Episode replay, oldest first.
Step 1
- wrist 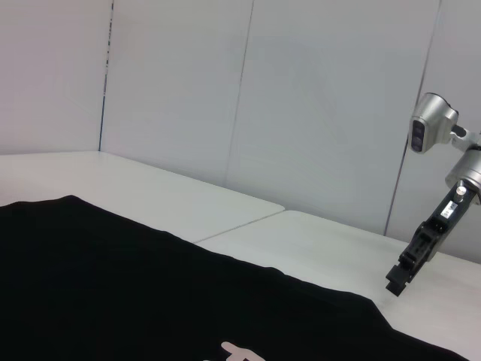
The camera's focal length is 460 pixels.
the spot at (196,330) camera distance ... 44.1 cm
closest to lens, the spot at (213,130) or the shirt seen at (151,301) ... the shirt seen at (151,301)
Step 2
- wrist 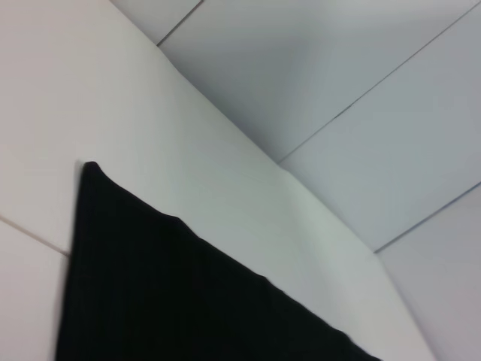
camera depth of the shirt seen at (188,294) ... 39.7 cm
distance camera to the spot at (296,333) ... 51.2 cm
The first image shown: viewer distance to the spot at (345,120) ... 91.8 cm
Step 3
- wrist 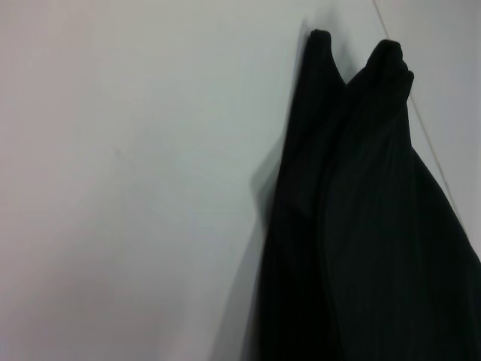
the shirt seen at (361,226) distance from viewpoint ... 25.5 cm
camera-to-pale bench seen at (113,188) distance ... 13.3 cm
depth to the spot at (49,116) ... 11.9 cm
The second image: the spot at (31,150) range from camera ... 35.5 cm
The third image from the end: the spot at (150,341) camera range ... 41.2 cm
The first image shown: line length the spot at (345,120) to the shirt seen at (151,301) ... 59.0 cm
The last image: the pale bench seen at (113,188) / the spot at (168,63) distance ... 5.1 cm
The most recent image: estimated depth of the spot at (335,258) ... 22.5 cm
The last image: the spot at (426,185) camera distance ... 35.1 cm
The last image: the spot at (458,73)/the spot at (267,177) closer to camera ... the spot at (267,177)
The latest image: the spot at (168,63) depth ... 15.7 cm
